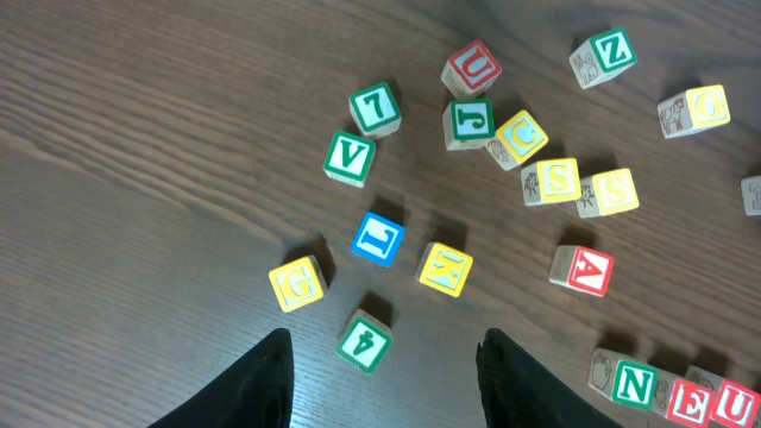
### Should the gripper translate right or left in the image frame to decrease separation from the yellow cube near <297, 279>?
left

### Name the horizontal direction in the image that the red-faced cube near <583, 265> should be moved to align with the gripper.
left

